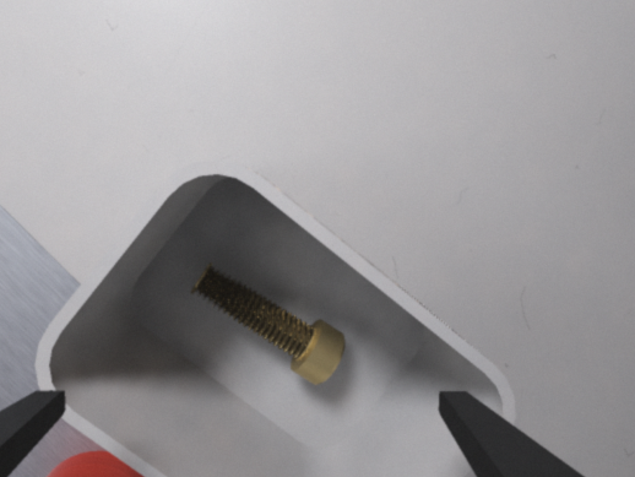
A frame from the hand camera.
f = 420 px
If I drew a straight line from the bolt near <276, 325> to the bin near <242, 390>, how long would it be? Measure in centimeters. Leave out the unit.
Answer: 5.6
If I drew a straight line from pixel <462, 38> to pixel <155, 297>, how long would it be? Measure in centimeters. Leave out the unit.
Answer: 22.6
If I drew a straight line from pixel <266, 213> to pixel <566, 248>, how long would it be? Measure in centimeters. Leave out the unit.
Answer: 17.9
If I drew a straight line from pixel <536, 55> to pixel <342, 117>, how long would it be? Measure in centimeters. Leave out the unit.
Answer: 11.6
